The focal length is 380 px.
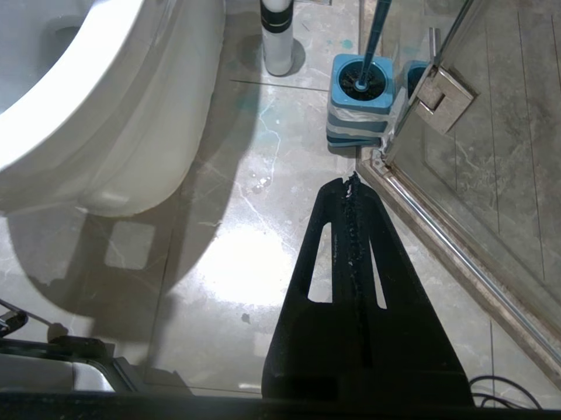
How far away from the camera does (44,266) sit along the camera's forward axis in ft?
2.276

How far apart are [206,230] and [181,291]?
4.55 inches

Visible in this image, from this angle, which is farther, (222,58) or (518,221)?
(222,58)

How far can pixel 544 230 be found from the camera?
0.498 meters

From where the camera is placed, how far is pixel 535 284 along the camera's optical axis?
0.554 meters

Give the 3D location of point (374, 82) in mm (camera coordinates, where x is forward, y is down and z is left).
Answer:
(591, -202, -150)

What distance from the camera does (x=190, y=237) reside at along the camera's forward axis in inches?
27.59

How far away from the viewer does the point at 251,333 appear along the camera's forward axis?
640 millimetres

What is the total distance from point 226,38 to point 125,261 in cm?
51.7

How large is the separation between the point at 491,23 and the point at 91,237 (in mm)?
693

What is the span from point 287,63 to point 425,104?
0.368 m

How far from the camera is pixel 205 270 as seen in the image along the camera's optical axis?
2.230 feet

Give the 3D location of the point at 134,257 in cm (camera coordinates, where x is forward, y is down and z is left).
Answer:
(69.3, 8.5, 25.6)

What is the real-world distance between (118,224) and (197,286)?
190mm

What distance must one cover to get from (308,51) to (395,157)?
35.3 centimetres

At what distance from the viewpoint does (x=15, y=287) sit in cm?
68.4

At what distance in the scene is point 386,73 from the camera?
58.6cm

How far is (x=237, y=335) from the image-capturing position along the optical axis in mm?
640

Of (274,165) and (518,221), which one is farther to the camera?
(274,165)

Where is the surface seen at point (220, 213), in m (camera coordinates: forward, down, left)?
(0.713, 0.008, 0.107)
